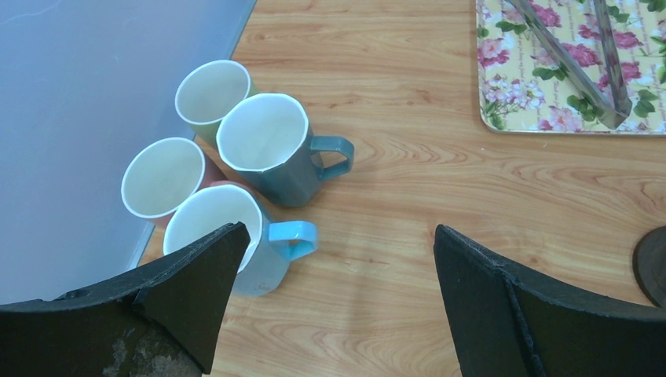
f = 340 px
1. Would an arrow drawn from the gripper pointing toward the mug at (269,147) aim to the left or right?
left
2. After a pan to centre the dark coaster at (650,247) that goes twice as far as needed, on which side of centre does the dark coaster at (650,247) end up, left or right?
left
3. If a perception system reported the mug's side relative to the gripper in the camera view without error, which side would it report, right or left?
left
